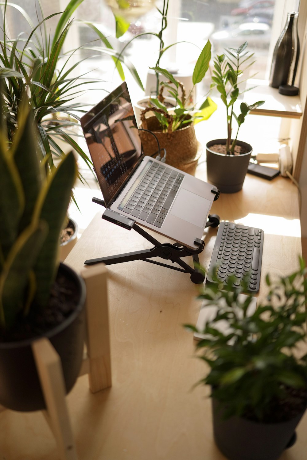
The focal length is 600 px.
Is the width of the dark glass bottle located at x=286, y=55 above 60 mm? yep
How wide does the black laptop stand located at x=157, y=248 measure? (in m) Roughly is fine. 0.23 m
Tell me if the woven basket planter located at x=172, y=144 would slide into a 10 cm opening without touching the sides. nope
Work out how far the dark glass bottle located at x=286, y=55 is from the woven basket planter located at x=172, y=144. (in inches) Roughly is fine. 20 in
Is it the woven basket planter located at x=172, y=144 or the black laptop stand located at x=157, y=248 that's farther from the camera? the woven basket planter
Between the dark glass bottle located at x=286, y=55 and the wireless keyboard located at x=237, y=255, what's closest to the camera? the wireless keyboard
